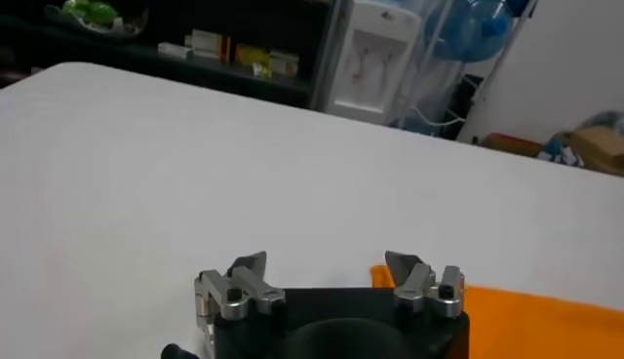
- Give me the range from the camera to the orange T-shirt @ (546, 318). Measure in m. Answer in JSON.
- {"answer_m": 0.240}
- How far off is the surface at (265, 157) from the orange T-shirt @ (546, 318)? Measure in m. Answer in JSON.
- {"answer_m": 0.276}
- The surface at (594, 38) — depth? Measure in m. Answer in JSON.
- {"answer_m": 1.713}
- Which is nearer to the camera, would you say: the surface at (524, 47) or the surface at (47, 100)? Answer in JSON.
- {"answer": "surface at (47, 100)"}
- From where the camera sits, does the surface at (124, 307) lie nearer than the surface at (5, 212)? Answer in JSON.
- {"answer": true}
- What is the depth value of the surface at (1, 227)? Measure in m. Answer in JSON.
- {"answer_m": 0.199}
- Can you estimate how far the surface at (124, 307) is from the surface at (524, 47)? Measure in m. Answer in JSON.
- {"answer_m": 2.145}
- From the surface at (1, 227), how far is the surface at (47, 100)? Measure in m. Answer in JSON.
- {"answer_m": 0.178}
